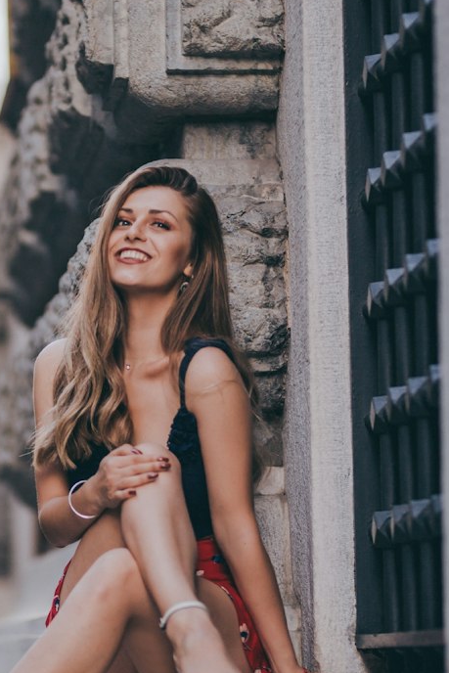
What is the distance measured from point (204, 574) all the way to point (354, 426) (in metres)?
0.43

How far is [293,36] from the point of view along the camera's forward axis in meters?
3.83

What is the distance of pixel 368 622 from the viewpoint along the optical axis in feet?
11.8

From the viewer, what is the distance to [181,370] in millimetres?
3476

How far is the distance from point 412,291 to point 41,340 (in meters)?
1.77

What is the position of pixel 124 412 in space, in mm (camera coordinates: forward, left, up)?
(3565, 187, -142)

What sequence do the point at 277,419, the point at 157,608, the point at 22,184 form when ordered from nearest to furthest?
the point at 157,608 → the point at 277,419 → the point at 22,184

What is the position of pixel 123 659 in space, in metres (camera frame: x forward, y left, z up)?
(3.32, 0.18, -0.56)

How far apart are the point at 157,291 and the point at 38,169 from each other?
1.40 meters

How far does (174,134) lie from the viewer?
13.4 feet

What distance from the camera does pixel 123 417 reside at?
3.56 m

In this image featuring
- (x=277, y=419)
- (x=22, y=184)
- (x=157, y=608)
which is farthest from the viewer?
(x=22, y=184)

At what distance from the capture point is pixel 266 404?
384 centimetres

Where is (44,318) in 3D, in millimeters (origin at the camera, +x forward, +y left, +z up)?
(4970, 471, 47)

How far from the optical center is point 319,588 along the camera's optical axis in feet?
11.9

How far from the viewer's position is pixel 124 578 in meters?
3.20

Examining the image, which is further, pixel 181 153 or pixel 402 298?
pixel 181 153

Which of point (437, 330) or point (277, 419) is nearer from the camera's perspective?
point (437, 330)

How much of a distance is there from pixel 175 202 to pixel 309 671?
3.03 feet

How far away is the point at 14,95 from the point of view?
6.06 metres

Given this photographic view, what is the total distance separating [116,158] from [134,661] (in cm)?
139

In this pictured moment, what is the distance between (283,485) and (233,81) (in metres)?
0.83
